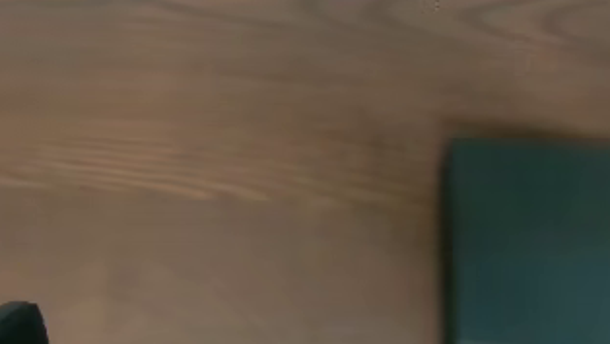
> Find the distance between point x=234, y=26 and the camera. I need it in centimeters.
72.8 centimeters.
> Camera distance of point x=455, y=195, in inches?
21.3 inches.
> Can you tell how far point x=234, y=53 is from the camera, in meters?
0.711 meters.
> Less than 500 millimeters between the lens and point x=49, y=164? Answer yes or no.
No.
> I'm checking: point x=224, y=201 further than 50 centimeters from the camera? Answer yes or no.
Yes.
